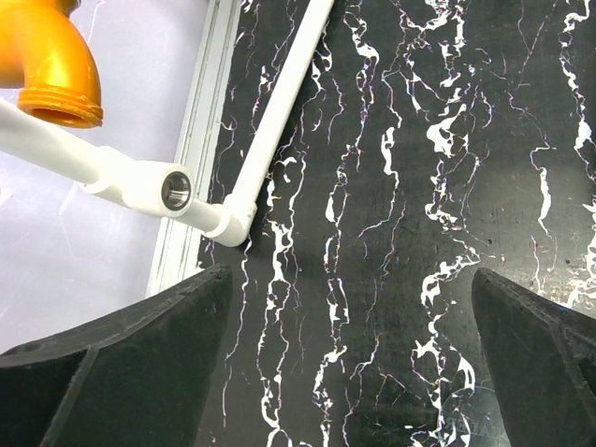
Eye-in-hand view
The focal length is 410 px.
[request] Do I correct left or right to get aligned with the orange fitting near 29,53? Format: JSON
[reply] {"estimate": "left"}
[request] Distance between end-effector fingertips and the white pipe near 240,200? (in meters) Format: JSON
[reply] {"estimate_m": 0.287}
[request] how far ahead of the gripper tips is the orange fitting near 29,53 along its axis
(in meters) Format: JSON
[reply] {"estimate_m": 0.027}
